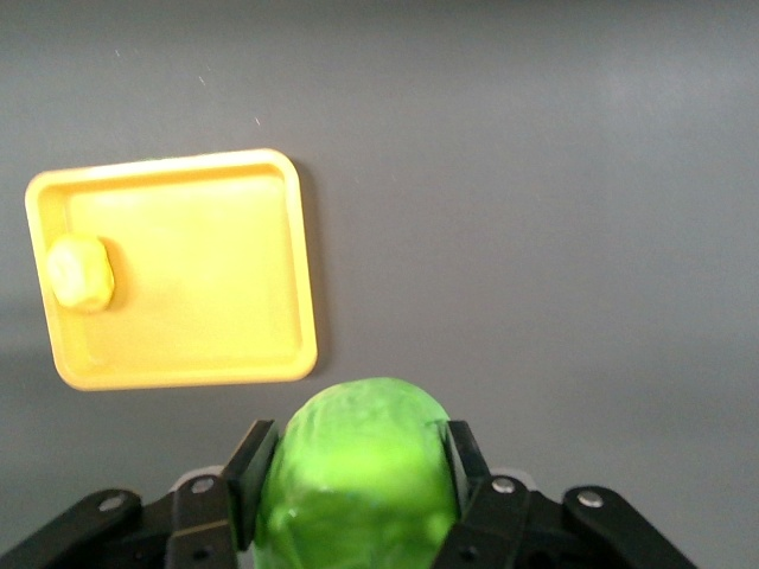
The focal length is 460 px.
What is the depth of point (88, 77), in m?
0.540
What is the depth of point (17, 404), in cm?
60.6
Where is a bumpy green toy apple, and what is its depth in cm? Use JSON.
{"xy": [359, 497], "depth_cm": 12.2}
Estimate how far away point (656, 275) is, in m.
0.520
